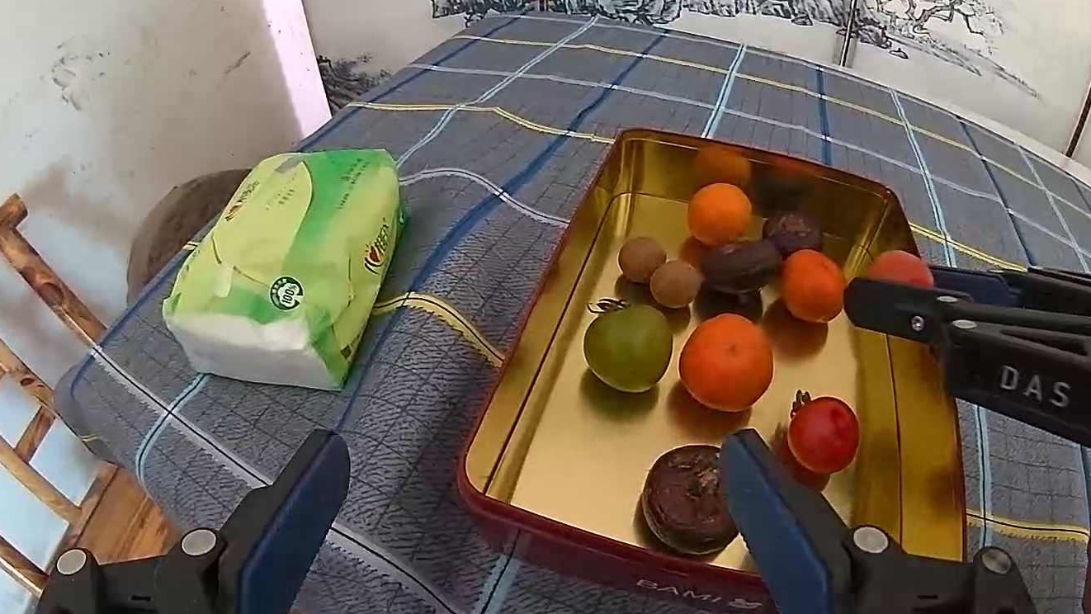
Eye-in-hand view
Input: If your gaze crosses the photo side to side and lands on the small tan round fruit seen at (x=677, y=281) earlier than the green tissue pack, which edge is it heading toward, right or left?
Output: Left
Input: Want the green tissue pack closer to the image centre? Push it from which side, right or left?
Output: Left
